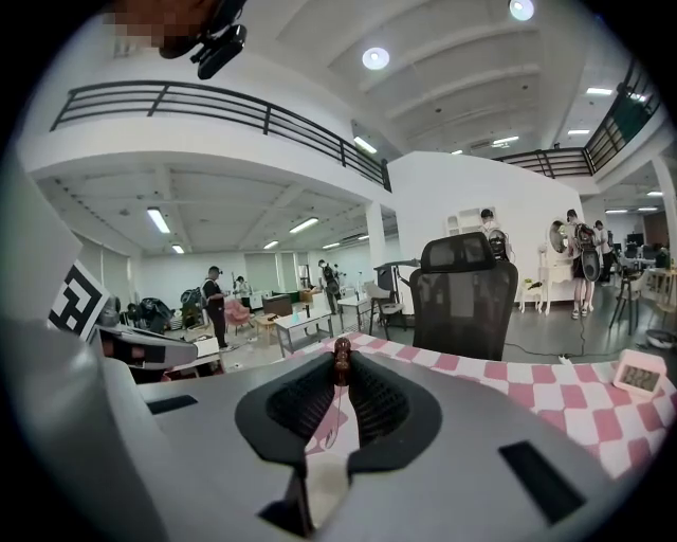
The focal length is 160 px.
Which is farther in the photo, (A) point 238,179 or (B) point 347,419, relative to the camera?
(A) point 238,179

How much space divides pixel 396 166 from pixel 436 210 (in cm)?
159.3

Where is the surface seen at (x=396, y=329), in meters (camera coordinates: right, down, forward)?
(0.860, 0.953, 2.478)

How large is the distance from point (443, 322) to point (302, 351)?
26.98 inches

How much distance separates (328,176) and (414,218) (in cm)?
219.6

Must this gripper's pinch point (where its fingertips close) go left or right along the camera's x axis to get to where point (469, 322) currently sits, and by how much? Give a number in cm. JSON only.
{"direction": "right", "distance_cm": 58.7}

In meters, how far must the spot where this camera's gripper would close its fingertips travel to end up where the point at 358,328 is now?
3.10

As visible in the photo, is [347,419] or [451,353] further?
[451,353]

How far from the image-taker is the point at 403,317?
2.37m

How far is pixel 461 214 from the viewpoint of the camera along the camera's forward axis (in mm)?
2604

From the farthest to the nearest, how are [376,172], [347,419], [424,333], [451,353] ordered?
[376,172] → [424,333] → [451,353] → [347,419]

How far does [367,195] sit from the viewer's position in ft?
9.70

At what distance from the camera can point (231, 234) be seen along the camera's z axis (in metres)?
4.30

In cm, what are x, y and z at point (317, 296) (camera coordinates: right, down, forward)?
(-93.3, 90.1, 564.3)

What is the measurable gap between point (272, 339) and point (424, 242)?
4070mm

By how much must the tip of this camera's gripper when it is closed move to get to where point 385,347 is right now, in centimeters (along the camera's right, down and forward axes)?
(16.5, 23.5, 45.6)

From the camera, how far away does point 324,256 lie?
7.39 meters

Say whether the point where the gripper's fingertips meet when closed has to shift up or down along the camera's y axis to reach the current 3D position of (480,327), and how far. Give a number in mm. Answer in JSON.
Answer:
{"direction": "down", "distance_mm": 195}

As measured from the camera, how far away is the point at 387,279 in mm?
2553

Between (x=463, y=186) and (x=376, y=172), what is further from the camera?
(x=376, y=172)

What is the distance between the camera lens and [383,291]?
248.2cm

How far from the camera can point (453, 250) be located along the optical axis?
0.69 metres

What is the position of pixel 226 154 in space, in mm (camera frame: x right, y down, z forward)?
(-1246, -1256, 1242)

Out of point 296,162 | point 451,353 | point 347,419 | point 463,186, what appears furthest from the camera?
point 463,186

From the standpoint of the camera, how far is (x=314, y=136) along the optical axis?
237.9cm

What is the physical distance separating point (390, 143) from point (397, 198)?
2625 mm

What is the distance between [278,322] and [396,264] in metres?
1.95
